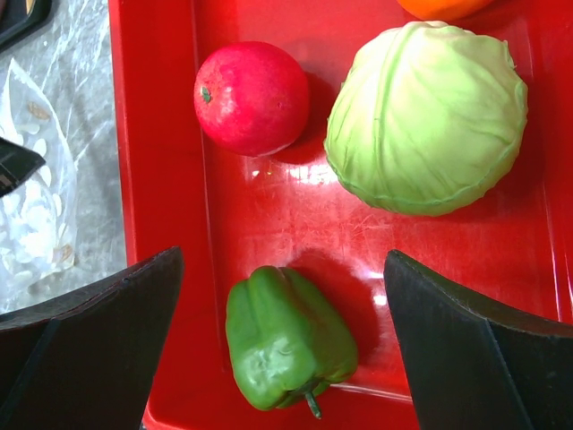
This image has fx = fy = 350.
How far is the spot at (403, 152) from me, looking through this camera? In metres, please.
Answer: roughly 0.159 m
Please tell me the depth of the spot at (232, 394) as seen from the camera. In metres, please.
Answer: roughly 0.277 m
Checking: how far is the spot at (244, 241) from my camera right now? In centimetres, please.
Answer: roughly 30.1 cm
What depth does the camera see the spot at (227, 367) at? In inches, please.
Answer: roughly 12.3 in
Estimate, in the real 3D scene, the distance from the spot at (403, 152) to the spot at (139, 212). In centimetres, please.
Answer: roughly 19.8 cm
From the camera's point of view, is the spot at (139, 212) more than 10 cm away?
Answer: yes
